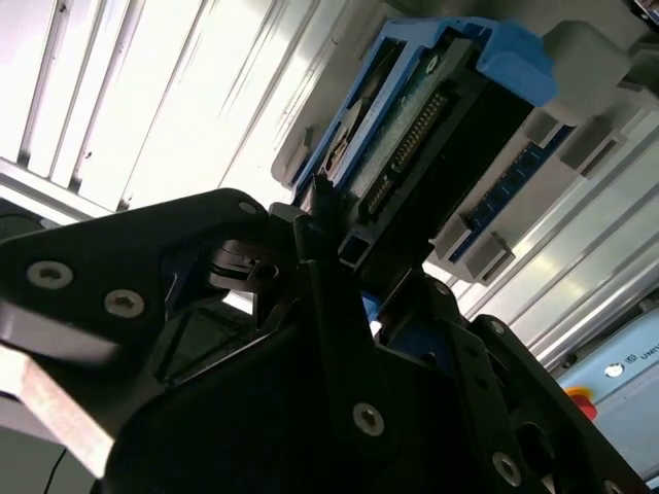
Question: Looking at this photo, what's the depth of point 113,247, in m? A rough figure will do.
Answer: ~0.08 m

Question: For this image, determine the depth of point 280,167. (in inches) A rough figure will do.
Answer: ~12 in

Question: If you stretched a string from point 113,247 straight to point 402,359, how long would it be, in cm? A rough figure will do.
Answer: ~6 cm

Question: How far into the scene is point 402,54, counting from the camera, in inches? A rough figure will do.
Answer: ~6 in

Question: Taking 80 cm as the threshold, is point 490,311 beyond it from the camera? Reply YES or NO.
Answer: NO

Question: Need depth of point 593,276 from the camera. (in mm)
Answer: ~371 mm

